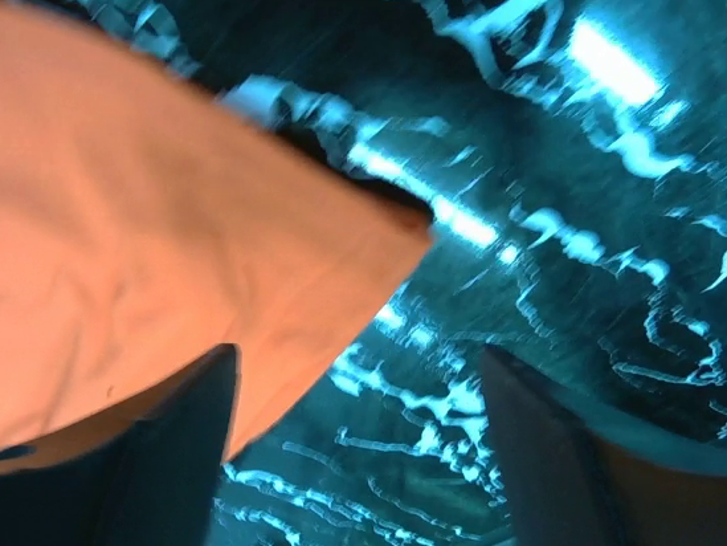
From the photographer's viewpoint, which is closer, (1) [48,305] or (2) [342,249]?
(2) [342,249]

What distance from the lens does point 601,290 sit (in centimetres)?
17.9

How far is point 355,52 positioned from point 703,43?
0.086 m

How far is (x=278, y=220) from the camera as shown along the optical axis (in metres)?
0.176

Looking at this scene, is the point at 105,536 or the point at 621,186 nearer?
the point at 105,536

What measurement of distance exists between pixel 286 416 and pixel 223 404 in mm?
127

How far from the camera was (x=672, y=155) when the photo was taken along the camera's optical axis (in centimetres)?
14.6

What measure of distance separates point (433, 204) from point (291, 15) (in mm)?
68

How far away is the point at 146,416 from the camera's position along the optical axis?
0.092 m

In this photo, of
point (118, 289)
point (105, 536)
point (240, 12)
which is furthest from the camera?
point (118, 289)

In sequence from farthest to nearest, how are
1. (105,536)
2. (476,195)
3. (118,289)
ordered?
(118,289) > (476,195) > (105,536)

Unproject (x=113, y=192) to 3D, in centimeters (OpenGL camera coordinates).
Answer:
(-8.8, 2.8, -18.1)

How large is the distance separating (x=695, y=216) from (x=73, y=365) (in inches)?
10.55

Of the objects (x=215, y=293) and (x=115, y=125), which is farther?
(x=215, y=293)

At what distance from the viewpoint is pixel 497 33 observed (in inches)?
5.22

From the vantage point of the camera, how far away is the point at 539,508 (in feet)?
0.333

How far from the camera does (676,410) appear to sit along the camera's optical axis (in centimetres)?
21.2

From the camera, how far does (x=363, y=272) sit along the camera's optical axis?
0.606ft

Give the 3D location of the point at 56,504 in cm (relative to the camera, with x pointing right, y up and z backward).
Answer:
(-3.8, -2.8, -6.2)

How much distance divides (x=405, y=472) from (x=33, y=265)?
7.97 inches

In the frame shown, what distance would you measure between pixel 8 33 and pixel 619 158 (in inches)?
7.09

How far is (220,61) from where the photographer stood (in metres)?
0.148

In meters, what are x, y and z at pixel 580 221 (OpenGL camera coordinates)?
(0.068, 0.016, -0.163)
